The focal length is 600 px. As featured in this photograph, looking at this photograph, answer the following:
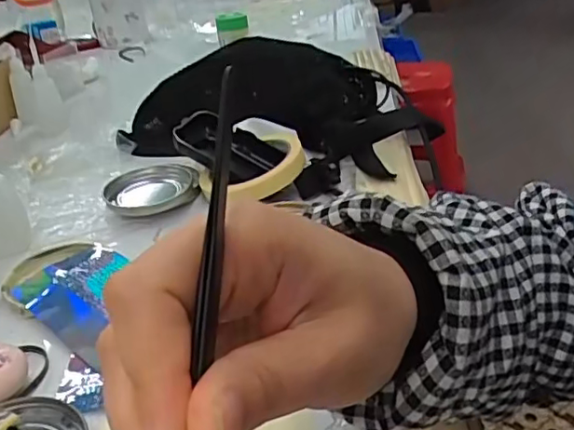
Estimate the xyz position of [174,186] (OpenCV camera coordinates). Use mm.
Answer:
(-103, -26, 549)

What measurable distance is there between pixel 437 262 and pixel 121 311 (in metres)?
0.121

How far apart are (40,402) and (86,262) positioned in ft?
0.448

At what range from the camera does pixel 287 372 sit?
15.0 cm

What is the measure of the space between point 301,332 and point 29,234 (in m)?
0.390

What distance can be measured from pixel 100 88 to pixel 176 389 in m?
0.900

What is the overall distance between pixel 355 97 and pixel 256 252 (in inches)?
20.99

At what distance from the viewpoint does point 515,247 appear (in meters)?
0.294

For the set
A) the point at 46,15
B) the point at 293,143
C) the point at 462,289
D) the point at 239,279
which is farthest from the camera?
the point at 46,15

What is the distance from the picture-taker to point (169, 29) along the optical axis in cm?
130.4

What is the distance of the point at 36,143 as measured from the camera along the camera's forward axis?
718mm

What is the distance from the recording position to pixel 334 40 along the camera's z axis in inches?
51.05

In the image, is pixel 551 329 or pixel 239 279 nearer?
pixel 239 279

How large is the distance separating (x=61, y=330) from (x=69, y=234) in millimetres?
139

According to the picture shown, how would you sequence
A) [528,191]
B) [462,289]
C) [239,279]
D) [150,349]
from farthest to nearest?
[528,191]
[462,289]
[239,279]
[150,349]

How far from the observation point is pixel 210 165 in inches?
21.94

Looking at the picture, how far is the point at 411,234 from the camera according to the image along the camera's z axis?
0.227 m

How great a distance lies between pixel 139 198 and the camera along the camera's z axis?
566 millimetres

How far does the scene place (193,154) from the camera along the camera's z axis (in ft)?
1.784

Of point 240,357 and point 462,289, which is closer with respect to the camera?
point 240,357

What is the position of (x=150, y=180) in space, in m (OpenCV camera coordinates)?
(-0.129, -0.033, 0.564)

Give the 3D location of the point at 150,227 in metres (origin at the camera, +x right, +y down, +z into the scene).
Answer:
(-0.117, 0.011, 0.512)

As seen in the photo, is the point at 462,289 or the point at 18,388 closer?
the point at 462,289
